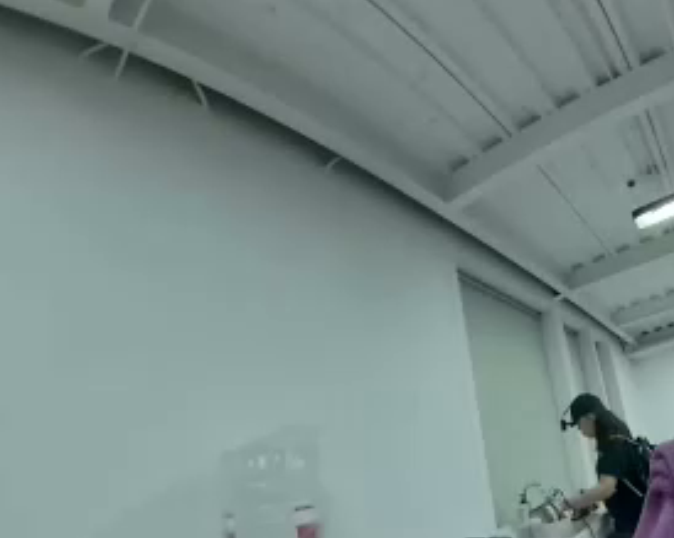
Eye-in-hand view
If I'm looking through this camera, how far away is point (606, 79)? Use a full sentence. The camera is separated from point (606, 79) by 5.2ft.
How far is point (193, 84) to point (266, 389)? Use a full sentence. Point (193, 84) and point (266, 389) are 4.6ft apart.
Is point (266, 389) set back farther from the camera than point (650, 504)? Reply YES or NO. YES.
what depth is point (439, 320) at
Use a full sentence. The camera is separated from point (439, 320) by 6.9ft.
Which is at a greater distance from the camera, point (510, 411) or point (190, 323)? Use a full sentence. Between point (510, 411) and point (190, 323), the more distant from the lens is point (510, 411).
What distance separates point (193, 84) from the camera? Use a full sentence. The estimated depth of point (193, 84) from the camera is 5.8ft.
